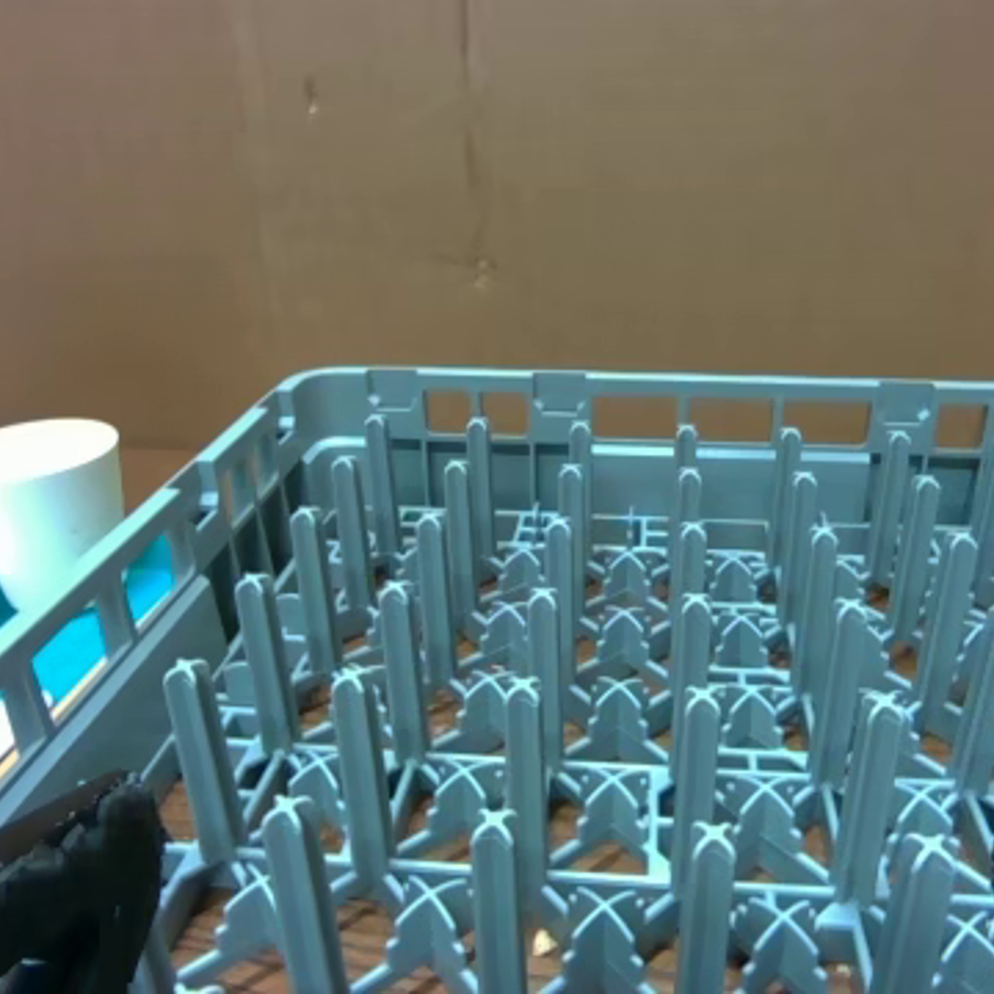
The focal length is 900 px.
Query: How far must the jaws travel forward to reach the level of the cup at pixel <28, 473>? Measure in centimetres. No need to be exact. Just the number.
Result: 31
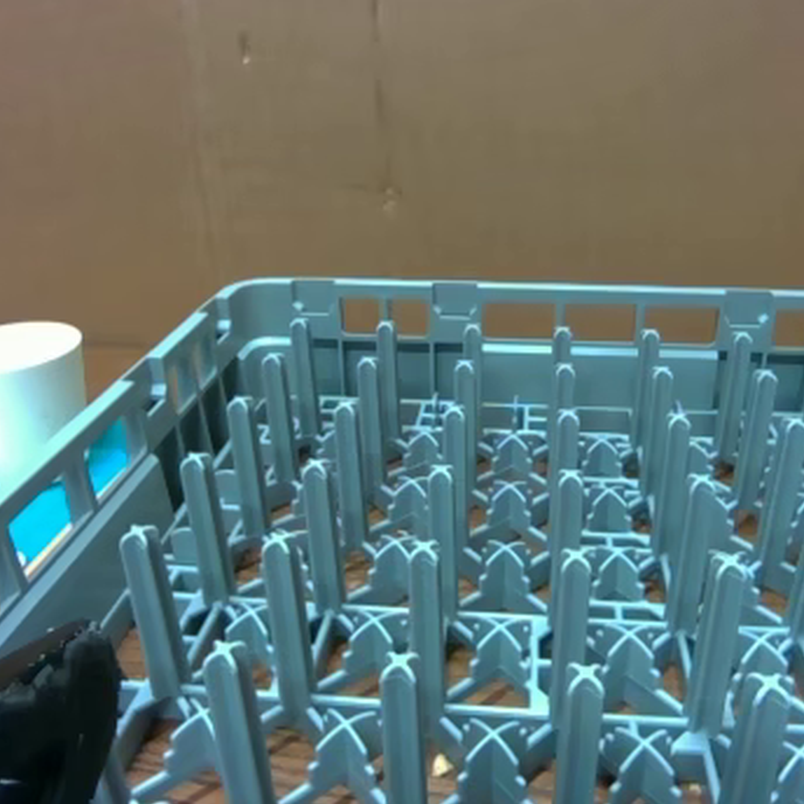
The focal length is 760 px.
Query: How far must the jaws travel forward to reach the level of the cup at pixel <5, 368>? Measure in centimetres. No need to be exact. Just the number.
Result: 31
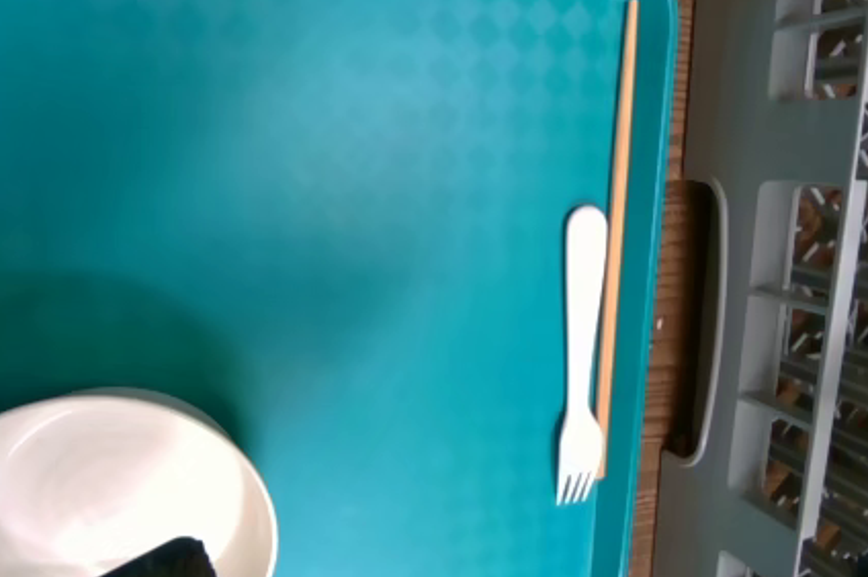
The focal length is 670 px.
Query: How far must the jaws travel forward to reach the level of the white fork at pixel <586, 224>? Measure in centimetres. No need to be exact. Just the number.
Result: 24
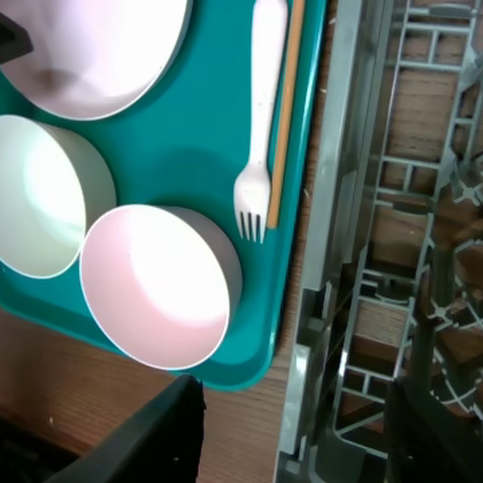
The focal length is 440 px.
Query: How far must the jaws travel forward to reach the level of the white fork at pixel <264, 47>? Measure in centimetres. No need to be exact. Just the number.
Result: 22
